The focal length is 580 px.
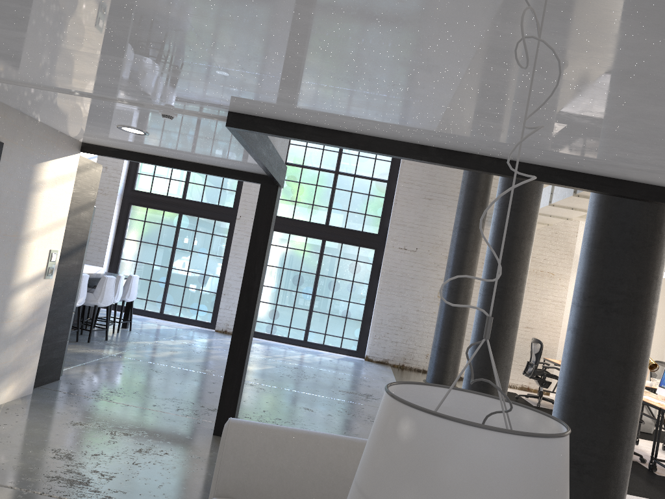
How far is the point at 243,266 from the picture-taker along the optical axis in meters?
11.5

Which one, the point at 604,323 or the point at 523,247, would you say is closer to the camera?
the point at 604,323

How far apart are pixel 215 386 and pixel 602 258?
4.55 meters

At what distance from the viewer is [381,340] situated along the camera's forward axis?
11.3 meters

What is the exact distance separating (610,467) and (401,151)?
2431 mm

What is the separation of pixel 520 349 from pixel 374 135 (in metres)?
9.16

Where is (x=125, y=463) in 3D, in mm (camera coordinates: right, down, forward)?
(-1416, 1400, 3930)

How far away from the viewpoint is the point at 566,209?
7937mm

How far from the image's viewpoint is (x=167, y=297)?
11.8 metres

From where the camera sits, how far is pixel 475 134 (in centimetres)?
267

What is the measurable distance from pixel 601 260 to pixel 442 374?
6.34 meters

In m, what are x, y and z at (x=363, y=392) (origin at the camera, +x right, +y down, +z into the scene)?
(0.43, 1.87, 8.04)

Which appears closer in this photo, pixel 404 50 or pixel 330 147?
pixel 404 50

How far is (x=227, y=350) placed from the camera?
9.43m

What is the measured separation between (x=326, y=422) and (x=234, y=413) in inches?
56.7

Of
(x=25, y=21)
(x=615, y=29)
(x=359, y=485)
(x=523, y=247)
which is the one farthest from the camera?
(x=523, y=247)

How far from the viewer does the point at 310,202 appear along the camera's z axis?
11.8 metres

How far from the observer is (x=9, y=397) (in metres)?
4.78

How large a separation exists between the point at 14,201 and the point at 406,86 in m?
3.46

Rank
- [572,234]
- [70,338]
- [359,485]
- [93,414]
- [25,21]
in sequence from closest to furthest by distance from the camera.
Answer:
[359,485], [25,21], [93,414], [70,338], [572,234]

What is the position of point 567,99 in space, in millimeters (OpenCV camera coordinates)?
(832, -563, 2036)

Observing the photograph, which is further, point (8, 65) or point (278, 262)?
point (278, 262)

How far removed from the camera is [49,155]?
15.4 feet
